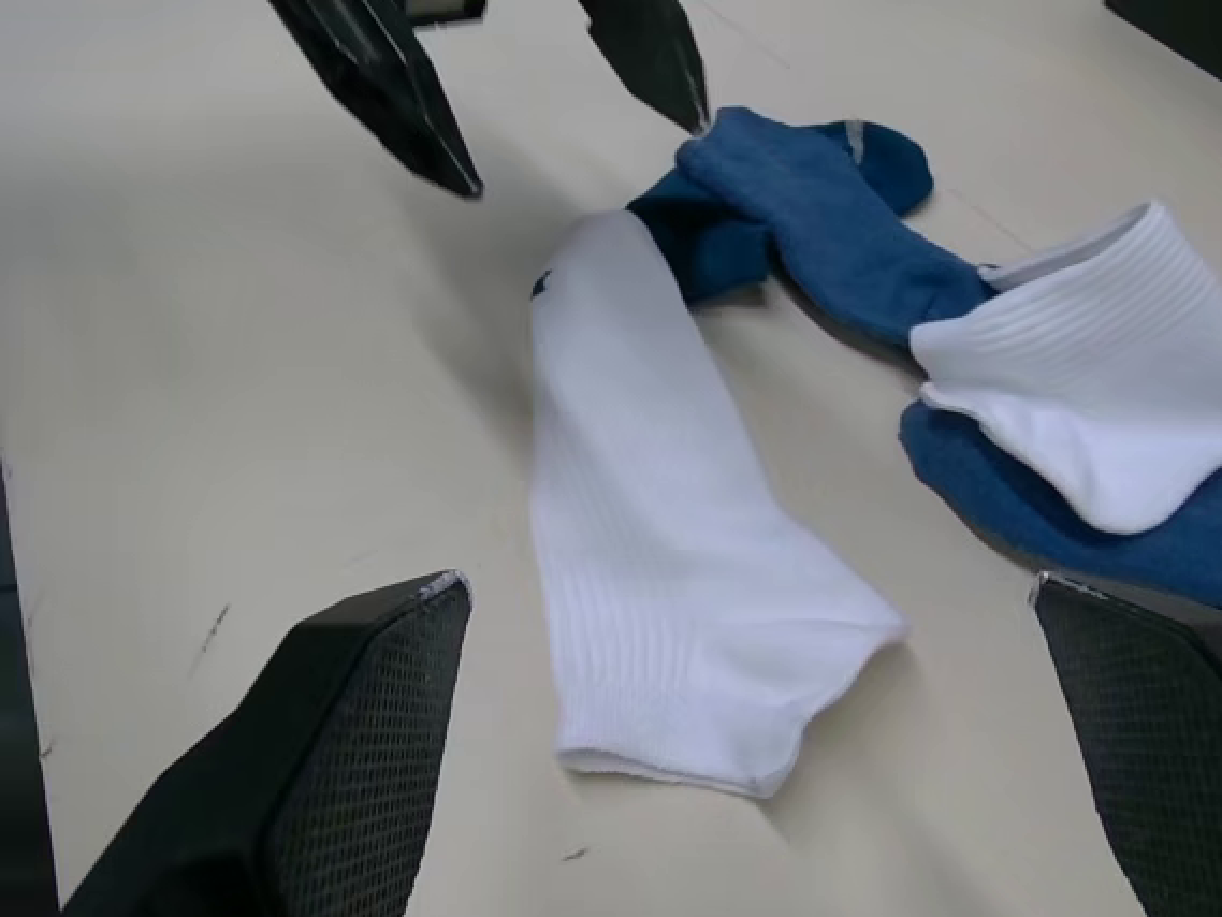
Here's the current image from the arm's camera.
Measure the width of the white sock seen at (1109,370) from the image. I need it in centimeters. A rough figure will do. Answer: ~8 centimetres
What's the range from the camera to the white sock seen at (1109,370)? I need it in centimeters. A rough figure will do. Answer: ~27 centimetres
